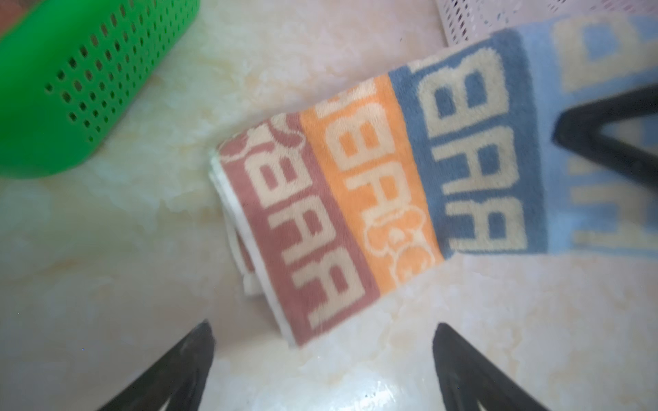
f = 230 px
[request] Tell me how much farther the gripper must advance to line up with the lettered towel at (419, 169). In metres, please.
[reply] 0.084 m.
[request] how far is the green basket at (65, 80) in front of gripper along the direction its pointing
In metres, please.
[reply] 0.055 m.
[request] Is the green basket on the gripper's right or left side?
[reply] Left.
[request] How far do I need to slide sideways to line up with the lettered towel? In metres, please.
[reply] 0.067 m to the right.
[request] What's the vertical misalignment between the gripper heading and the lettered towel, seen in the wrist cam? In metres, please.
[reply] 0.039 m up.
